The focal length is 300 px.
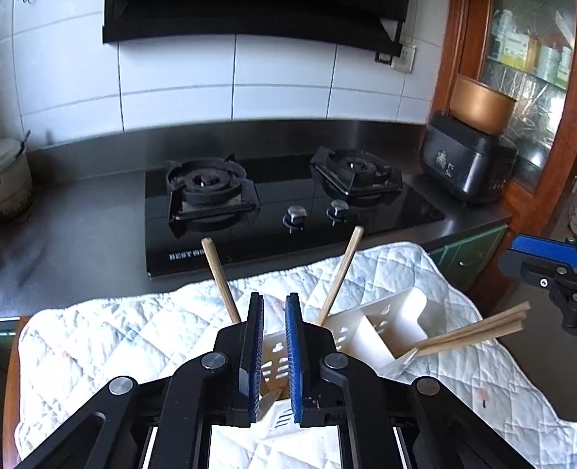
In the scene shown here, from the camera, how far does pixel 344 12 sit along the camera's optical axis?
0.693 meters

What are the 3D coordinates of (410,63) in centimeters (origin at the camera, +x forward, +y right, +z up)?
(93.3, 46.9, 63.9)

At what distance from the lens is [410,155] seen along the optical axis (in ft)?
3.603

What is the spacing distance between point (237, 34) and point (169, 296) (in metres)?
0.642

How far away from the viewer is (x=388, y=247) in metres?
0.580

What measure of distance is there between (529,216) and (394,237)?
0.630 metres

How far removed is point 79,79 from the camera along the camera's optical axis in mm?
581

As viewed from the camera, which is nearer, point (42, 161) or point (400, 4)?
point (42, 161)

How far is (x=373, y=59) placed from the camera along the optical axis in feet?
2.900

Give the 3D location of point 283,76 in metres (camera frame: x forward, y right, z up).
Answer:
(0.824, -0.010, 0.479)

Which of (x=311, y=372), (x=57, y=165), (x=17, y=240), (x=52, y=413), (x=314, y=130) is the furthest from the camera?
(x=314, y=130)

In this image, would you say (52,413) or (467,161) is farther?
(467,161)

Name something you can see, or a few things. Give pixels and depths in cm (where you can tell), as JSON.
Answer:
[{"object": "pot", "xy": [4, 180]}, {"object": "white slotted utensil caddy", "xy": [373, 330], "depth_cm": 27.7}, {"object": "black two-burner gas hob", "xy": [285, 199]}, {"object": "white quilted cloth", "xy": [115, 350], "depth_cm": 33.3}, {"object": "black rice cooker", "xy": [465, 160], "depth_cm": 76.8}]

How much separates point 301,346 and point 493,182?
0.960 metres

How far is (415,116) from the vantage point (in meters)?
1.108

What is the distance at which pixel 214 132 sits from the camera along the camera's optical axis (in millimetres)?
828

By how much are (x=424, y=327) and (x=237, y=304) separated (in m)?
0.294

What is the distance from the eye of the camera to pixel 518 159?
2.810ft
